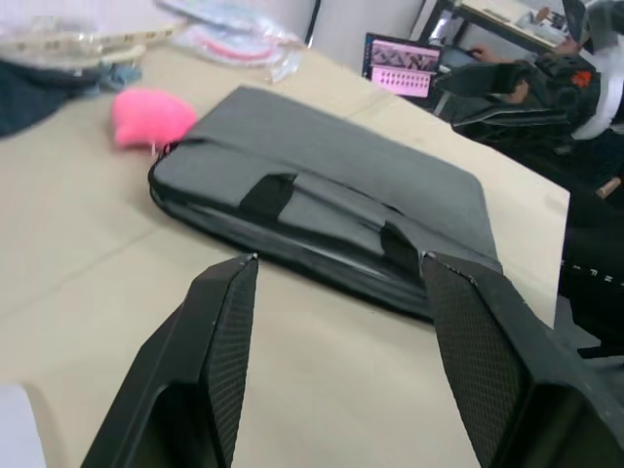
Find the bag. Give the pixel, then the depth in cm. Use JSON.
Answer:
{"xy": [323, 194], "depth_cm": 38.6}

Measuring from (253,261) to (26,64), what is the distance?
0.499m

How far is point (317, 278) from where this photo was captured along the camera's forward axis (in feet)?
1.204

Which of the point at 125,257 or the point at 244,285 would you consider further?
the point at 125,257

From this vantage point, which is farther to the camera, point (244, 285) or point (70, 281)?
point (70, 281)

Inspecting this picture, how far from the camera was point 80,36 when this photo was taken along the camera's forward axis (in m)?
0.524

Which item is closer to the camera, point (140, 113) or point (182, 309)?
point (182, 309)

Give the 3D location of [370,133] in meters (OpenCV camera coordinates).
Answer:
(0.089, -0.146, 0.561)

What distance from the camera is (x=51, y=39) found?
489mm

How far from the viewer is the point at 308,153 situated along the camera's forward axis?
449 millimetres

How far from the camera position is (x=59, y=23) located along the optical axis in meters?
0.535

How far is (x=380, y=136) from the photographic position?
561 mm

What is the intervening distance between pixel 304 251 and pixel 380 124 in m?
0.406

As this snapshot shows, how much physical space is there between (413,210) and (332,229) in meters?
0.123

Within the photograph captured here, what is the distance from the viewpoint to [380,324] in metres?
0.361

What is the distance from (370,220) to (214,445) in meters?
0.323

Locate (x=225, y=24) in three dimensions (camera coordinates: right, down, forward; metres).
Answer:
(-0.170, -0.421, 0.769)

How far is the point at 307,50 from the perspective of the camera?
77.5cm
